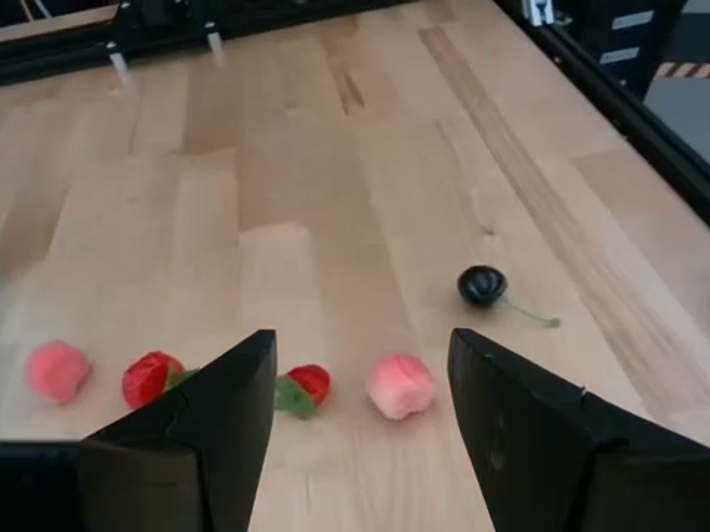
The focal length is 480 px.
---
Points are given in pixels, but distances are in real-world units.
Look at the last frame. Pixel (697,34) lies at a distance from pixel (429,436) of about 2.485 m.
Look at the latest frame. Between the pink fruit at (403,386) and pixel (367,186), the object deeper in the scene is pixel (367,186).
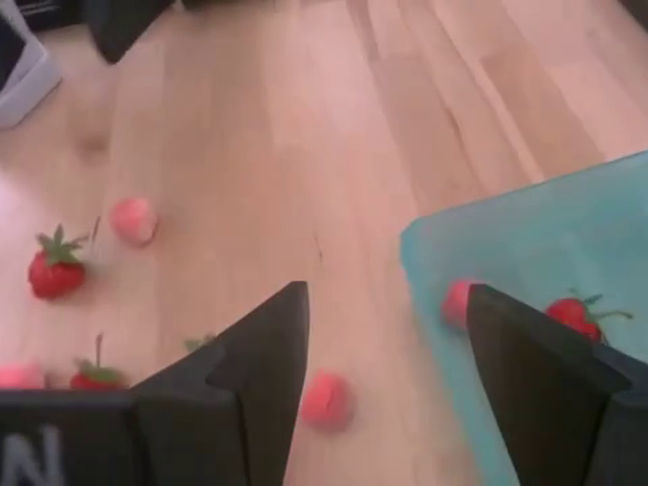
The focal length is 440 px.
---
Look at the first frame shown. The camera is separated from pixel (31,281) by 0.314 m.
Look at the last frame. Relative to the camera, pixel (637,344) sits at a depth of 0.244 m.
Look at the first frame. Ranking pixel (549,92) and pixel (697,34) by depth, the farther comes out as pixel (697,34).
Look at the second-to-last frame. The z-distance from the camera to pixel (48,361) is 0.241 m.
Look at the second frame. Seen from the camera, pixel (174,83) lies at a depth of 0.413 m.
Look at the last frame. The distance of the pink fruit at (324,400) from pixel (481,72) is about 0.303 m.
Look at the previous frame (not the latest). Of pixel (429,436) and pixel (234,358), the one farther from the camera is pixel (429,436).
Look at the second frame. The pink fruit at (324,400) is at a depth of 0.230 m.
